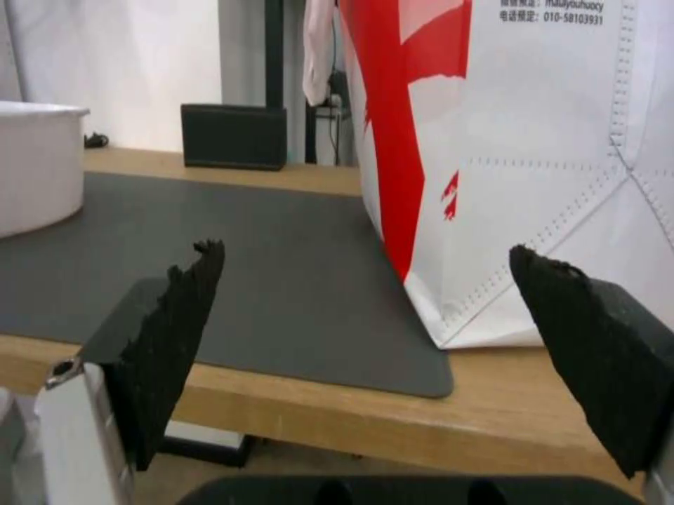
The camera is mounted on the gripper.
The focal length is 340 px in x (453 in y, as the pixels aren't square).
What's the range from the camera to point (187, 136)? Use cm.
I'd say 69.4 centimetres.
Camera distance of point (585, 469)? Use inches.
6.5 inches.
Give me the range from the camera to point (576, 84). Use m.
Roughly 0.192 metres.
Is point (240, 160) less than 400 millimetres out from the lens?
No
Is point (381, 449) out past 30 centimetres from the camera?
No
